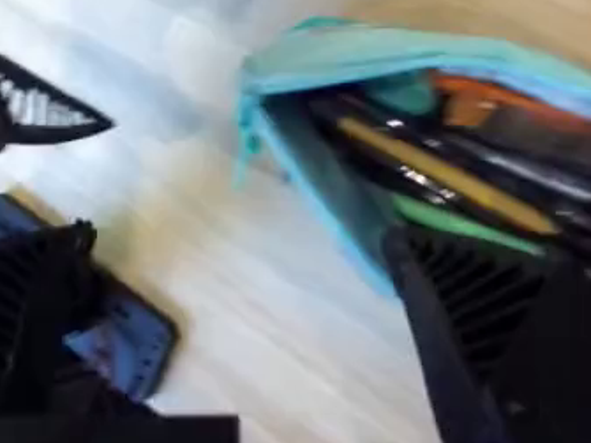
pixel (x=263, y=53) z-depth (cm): 34
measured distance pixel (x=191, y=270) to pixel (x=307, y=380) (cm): 11
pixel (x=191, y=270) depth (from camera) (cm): 45
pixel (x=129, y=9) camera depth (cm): 44
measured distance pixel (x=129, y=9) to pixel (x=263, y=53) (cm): 15
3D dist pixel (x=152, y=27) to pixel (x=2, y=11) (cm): 15
